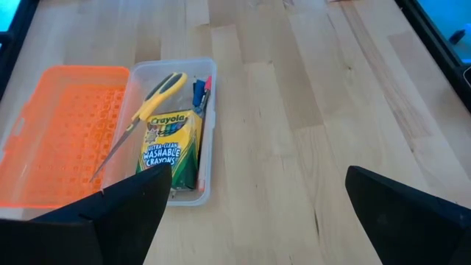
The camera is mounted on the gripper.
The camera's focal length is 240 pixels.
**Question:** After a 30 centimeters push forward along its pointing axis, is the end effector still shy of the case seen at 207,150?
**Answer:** no

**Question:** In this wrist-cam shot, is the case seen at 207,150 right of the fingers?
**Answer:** no

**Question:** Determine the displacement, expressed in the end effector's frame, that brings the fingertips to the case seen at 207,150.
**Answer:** left: 4.9 centimeters; down: 6.8 centimeters; forward: 18.4 centimeters

